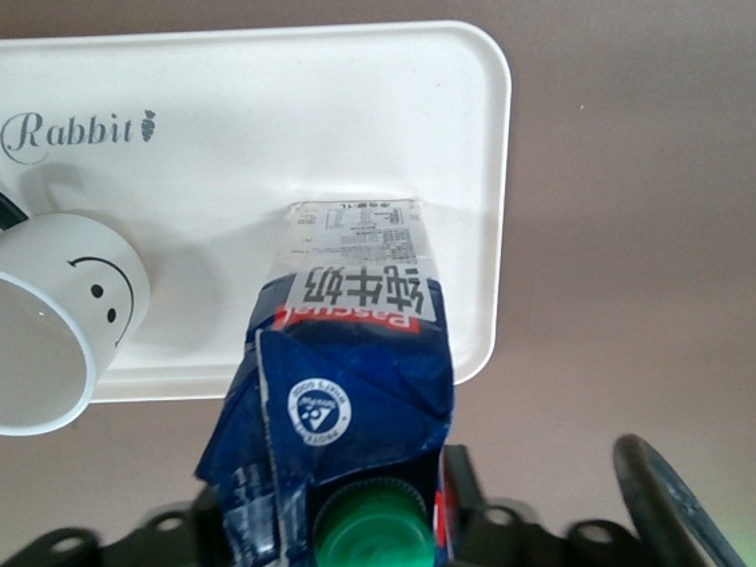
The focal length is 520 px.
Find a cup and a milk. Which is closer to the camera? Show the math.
Cup: pixel (31, 344), depth ≈ 27.5 cm
Milk: pixel (351, 384), depth ≈ 13.1 cm
Comparison: 13.1 < 27.5
Closer to the camera: milk
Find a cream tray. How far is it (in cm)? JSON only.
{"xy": [285, 118], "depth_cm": 27.6}
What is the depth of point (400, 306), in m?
0.152
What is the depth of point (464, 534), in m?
0.114
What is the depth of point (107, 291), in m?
0.260
